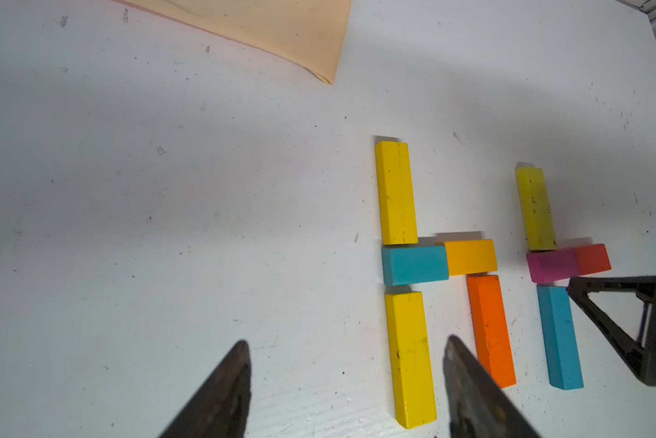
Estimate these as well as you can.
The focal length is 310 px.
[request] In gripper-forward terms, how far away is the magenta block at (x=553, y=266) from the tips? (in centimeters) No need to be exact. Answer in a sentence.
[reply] Along the tool axis, the magenta block at (x=553, y=266) sits beyond the tool tip by 20 centimeters.
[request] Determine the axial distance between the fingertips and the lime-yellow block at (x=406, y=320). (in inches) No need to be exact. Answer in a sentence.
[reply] Looking down the gripper's axis, the fingertips are behind the lime-yellow block at (x=406, y=320) by 5 inches.
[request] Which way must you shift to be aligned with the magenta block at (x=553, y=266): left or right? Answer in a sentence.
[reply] Relative to the end effector, the magenta block at (x=553, y=266) falls on the right.
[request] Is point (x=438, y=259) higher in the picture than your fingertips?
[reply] Yes.
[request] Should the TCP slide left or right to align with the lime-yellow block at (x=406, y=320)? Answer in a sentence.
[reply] Compared with the jaws, the lime-yellow block at (x=406, y=320) is off to the right.
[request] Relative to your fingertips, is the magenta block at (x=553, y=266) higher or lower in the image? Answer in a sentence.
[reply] The magenta block at (x=553, y=266) is higher in the image.
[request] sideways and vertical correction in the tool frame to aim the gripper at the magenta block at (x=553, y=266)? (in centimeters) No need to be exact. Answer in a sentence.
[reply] The alignment correction needed for the magenta block at (x=553, y=266) in the end effector's frame is 23 centimeters to the right and 15 centimeters down.
